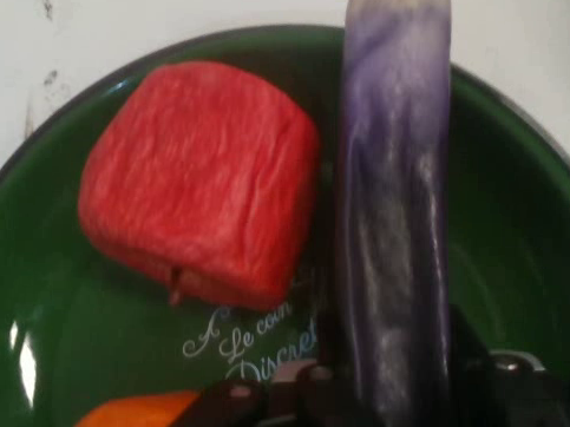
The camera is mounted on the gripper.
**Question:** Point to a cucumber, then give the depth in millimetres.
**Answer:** There isn't a cucumber in this view.

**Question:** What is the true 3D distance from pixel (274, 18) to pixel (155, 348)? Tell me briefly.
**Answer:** Roughly 132 mm in a straight line.

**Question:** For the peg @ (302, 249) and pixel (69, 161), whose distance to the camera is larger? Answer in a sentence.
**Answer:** I can't tell, because I don't see any peg.

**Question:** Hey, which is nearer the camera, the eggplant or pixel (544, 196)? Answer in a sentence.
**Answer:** The eggplant is nearer the lens.

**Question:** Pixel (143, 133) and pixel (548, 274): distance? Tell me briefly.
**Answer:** ~128 mm

